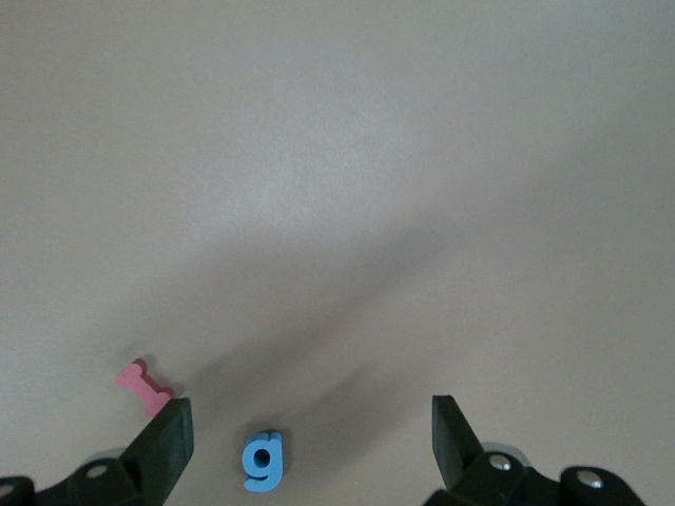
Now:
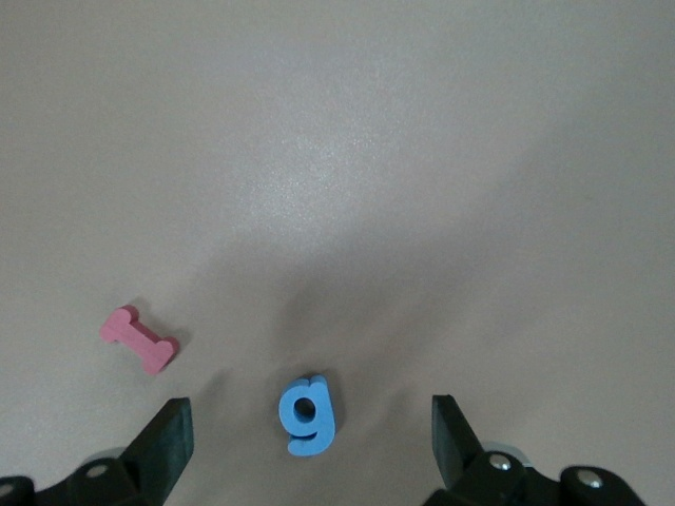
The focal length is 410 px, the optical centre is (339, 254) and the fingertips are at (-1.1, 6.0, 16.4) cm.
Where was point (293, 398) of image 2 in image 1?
[254, 448]
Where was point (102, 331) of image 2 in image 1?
[117, 379]
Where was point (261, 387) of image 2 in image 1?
[232, 434]
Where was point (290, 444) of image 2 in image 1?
[246, 482]
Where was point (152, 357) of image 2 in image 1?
[152, 404]
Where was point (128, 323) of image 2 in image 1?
[138, 375]
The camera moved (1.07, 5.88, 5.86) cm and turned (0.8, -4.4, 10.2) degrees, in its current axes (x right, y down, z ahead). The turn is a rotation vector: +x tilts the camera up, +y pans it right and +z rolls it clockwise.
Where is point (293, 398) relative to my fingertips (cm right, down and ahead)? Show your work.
In image 1: (254, 448)
Lens distortion: small
Without the rotation = (254, 448) rotated by (-0.8, 4.4, -10.2) degrees = (322, 462)
Shift in y = 462 − 398 = 64 px
Pixels from centre = 462 − 254 = 208 px
Depth = (focal length × move down − pixels from centre × move ahead) / shift = (410 × 5.88 − 208 × 5.86) / 64 = (2410.8 − 1218.88) / 64 = 1191.92 / 64 = 18.6 cm
Right of the camera = (x − centre x) × depth / focal length = (293 − 339) × 18.6 / 410 = -2.1 cm
Down from the camera = (y − centre y) × depth / focal length = (398 − 254) × 18.6 / 410 = 6.5 cm
From the fingertips = (right, down, depth) − fingertips = (-2.1, 6.5, 18.6) − (-1.1, 6.0, 16.4) = (-1.0, 0.5, 2.2) cm
Between the fingers? no
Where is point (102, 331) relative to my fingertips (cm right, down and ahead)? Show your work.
In image 1: (117, 379)
Lens distortion: small
Without the rotation = (117, 379) rotated by (-0.8, 4.4, -10.2) degrees = (180, 414)
Shift in y = 414 − 331 = 83 px
Pixels from centre = 414 − 254 = 160 px
Depth = (focal length × move down − pixels from centre × move ahead) / shift = (410 × 5.88 − 160 × 5.86) / 83 = (2410.8 − 937.6) / 83 = 1473.2 / 83 = 17.7 cm
Right of the camera = (x − centre x) × depth / focal length = (102 − 339) × 17.7 / 410 = -10.2 cm
Down from the camera = (y − centre y) × depth / focal length = (331 − 254) × 17.7 / 410 = 3.3 cm
From the fingertips = (right, down, depth) − fingertips = (-10.2, 3.3, 17.7) − (-1.1, 6.0, 16.4) = (-9.1, -2.7, 1.3) cm
Between the fingers? no
